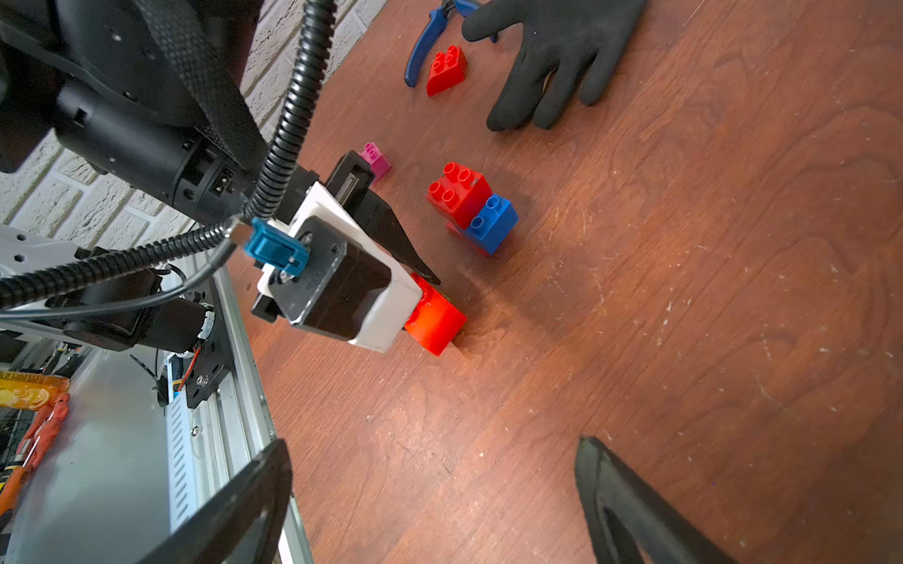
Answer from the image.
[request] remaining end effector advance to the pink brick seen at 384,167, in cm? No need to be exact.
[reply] 30 centimeters.
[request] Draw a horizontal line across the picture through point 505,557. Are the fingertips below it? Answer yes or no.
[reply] No.
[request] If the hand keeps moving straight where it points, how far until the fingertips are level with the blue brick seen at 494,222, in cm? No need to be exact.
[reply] 14 centimeters.
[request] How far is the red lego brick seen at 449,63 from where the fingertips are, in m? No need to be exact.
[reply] 0.36 meters.
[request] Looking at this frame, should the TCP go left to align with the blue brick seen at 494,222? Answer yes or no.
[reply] No.
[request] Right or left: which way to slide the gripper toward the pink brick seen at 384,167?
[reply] Left.
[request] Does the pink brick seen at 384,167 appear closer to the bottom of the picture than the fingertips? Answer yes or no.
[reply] No.
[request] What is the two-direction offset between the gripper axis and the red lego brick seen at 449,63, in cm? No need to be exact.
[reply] Right by 1 centimeter / up by 13 centimeters.
